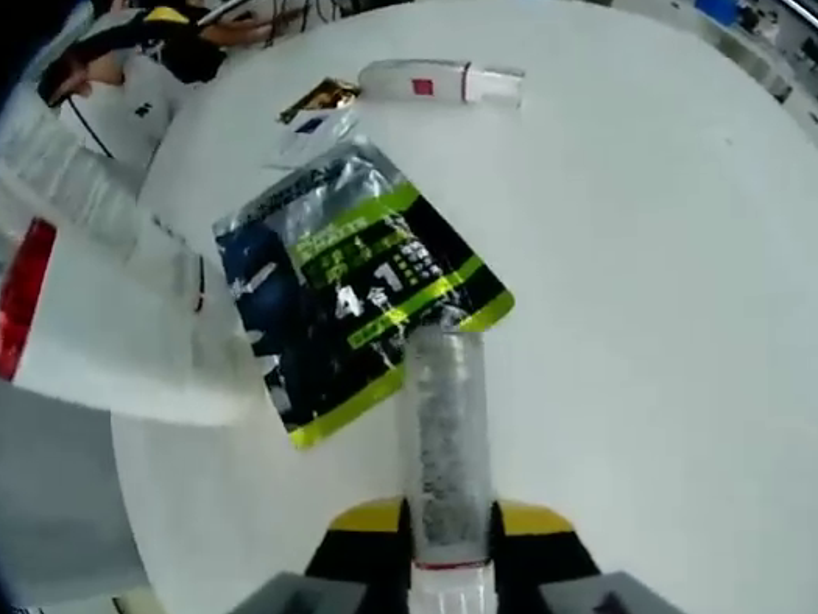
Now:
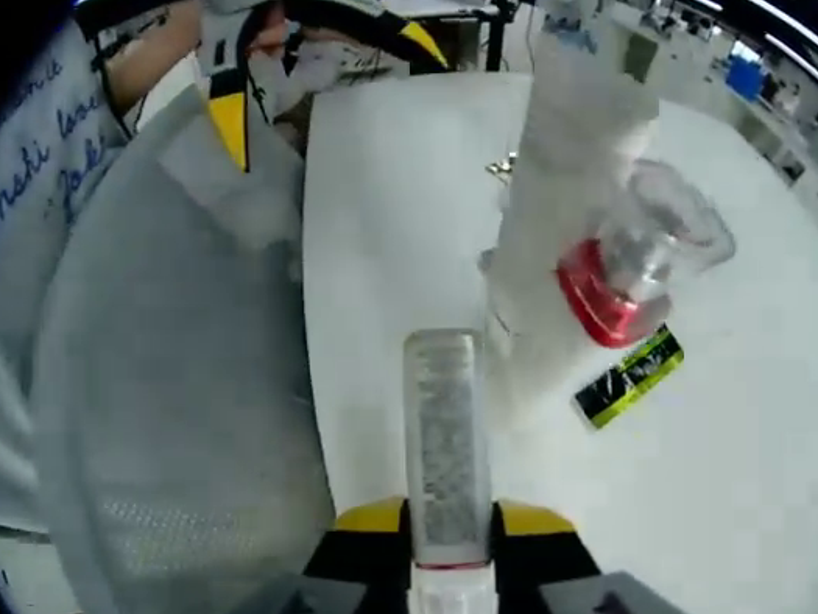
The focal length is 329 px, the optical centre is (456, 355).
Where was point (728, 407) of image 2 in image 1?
[637, 393]
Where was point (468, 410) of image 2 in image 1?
moved
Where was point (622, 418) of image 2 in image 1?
[356, 429]
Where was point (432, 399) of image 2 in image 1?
moved
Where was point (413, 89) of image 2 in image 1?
[261, 60]
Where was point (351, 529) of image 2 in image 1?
on the gripper
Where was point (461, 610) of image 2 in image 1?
moved
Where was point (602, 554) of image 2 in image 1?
out of view
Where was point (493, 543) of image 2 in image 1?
on the gripper
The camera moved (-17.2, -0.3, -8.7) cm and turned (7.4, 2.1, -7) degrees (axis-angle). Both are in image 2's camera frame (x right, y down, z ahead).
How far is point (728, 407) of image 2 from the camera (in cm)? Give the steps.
Match in image 1: (637, 393)
Lens distortion: too large to triangulate
Depth by eye ≈ 21.8 cm
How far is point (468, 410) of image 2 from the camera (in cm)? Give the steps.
Match in image 1: it moved, so can't triangulate
Depth by eye ≈ 10.7 cm
